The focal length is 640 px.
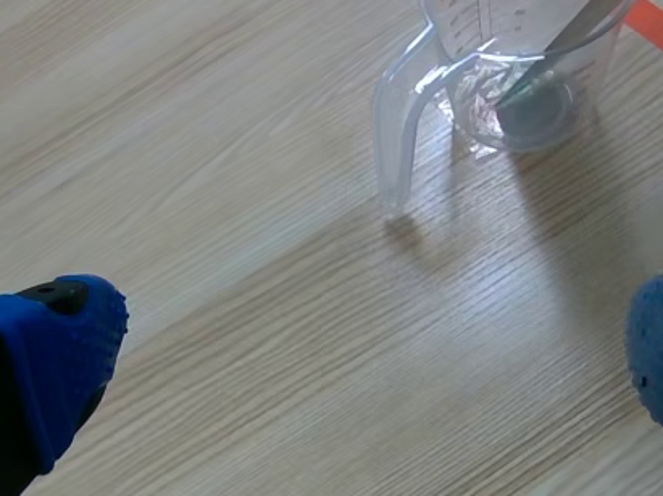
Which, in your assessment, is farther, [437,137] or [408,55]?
[437,137]

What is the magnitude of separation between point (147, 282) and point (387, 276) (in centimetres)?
13.6

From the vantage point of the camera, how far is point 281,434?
296 mm

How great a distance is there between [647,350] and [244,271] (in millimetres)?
260

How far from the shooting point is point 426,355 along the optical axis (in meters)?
0.297

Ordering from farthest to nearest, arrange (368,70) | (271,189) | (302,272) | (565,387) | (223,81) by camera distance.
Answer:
(223,81), (368,70), (271,189), (302,272), (565,387)

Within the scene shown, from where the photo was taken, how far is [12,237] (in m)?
0.396

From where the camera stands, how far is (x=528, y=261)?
0.306 m

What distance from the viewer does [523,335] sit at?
29.0 cm

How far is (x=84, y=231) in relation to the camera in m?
0.384

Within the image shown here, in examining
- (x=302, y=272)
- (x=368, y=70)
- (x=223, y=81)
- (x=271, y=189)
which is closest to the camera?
(x=302, y=272)

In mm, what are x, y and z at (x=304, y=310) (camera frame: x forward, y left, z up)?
(323, 14, -32)

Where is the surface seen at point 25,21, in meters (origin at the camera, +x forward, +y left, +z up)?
(0.499, 0.240, 0.178)

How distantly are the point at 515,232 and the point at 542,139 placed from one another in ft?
0.171

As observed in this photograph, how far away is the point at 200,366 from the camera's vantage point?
0.322m

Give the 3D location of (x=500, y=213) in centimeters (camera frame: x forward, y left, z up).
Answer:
(32.2, -8.6, 1.7)

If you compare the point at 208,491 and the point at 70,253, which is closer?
the point at 208,491

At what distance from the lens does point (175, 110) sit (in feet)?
1.357

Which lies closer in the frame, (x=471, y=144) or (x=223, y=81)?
(x=471, y=144)

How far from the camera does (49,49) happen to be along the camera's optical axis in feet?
1.561

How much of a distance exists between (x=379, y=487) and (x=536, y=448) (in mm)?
69

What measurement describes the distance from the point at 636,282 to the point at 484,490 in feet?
0.385

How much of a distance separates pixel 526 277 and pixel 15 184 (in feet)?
1.077
